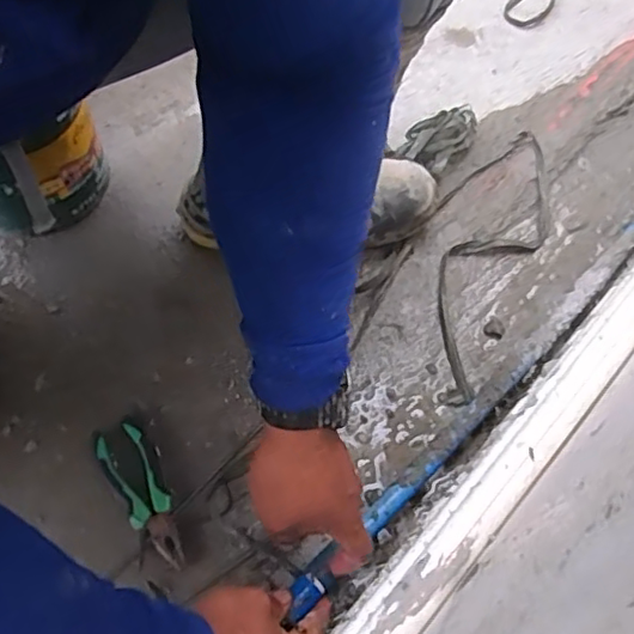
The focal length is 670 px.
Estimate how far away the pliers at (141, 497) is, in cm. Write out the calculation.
Opposite edges: (113, 427), (183, 564)
Physical span across the view ≈ 14.7 cm
Span in the image = √((183 - 113)² + (564 - 427)²) = 154 px
Distance = focal length · physical span / span in the image = 670 · 14.7 / 154 = 64.0 cm
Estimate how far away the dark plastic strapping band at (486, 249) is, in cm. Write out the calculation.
Opposite edges: (528, 132), (449, 404)
Physical span across the view ≈ 33.8 cm
Span in the image = √((528 - 449)² + (404 - 132)²) = 283 px
Distance = focal length · physical span / span in the image = 670 · 33.8 / 283 = 80.0 cm
